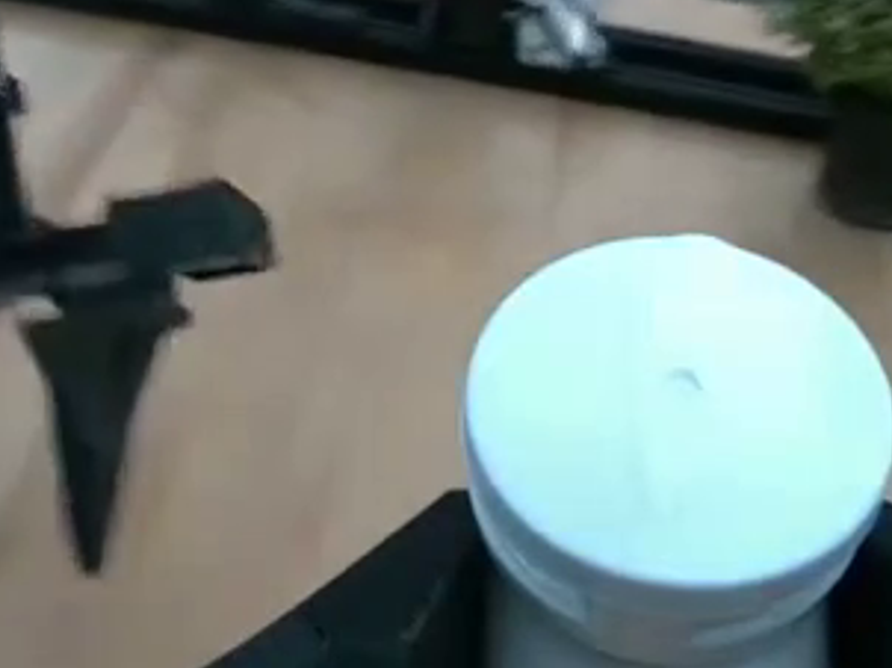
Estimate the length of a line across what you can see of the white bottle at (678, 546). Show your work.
True size: about 3.1 cm
Edge pixels: (488, 546), (858, 546)
Size in the image = 858 - 488 = 370 px
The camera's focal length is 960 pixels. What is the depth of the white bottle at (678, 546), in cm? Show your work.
Distance from the camera = focal length * true size / size in the image = 960 * 3.1 / 370 = 8.0 cm
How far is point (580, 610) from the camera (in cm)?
8.1
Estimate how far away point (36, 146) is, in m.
0.489
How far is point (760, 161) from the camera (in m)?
0.601
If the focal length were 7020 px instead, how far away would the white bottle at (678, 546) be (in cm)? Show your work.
Distance from the camera = focal length * true size / size in the image = 7020 * 3.1 / 370 = 58.8 cm
